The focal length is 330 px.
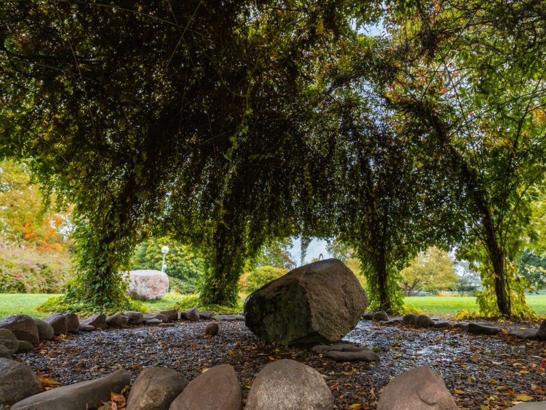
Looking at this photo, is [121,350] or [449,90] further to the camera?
[449,90]

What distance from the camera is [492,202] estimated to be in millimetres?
5114

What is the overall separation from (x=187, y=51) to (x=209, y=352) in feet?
9.31

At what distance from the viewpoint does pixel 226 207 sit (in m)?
4.58

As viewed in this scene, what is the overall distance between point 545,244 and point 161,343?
6.48 metres

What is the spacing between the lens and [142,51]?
286 centimetres

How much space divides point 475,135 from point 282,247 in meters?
3.65

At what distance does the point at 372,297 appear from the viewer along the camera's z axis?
656 cm

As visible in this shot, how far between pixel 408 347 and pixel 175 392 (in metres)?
2.53

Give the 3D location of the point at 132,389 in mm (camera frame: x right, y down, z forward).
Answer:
(-887, 1168, 2112)

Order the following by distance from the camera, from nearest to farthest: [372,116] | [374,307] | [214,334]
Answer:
[214,334]
[372,116]
[374,307]

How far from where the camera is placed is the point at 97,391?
211 centimetres

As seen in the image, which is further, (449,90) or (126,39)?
(449,90)

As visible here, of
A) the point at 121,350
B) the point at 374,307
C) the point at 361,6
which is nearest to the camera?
the point at 361,6

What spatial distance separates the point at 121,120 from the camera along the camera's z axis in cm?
325

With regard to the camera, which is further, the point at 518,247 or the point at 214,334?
the point at 518,247

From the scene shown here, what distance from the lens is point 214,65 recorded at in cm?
302

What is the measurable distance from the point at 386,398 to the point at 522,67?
143 inches

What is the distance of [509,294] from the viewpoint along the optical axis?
17.3 ft

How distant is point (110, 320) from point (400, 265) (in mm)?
4913

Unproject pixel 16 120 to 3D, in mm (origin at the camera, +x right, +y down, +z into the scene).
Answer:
(-2347, -770, 3077)

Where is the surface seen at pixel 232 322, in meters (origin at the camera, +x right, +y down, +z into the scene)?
(-0.64, 1.86, 5.26)

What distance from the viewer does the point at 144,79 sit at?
122 inches
